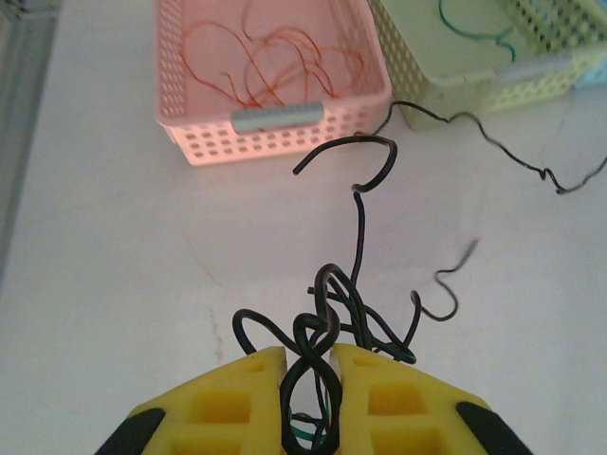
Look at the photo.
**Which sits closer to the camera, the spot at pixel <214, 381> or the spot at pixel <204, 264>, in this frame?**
spot at pixel <214, 381>

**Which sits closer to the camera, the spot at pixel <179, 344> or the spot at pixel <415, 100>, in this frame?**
spot at pixel <179, 344>

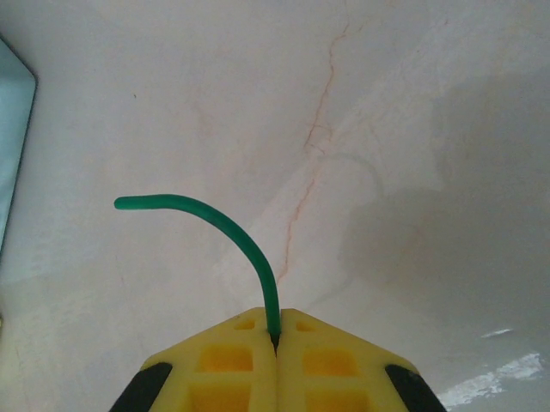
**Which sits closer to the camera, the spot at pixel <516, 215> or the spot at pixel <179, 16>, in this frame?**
spot at pixel <516, 215>

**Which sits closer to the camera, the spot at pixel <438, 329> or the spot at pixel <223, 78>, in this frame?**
spot at pixel <438, 329>

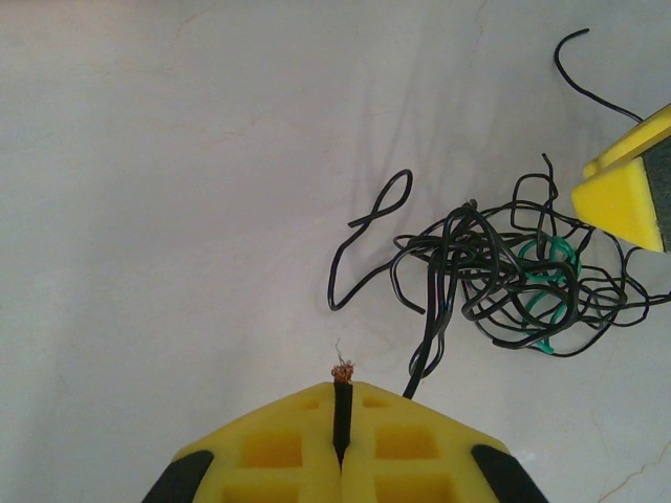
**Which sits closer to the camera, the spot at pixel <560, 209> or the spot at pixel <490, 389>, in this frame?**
spot at pixel <490, 389>

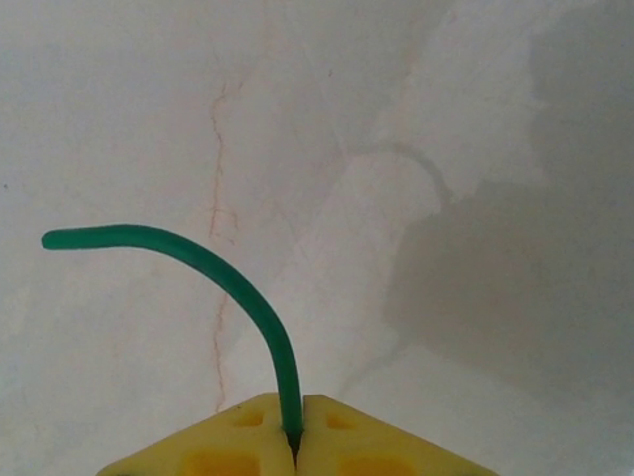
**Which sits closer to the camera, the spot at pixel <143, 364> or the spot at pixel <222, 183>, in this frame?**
spot at pixel <222, 183>

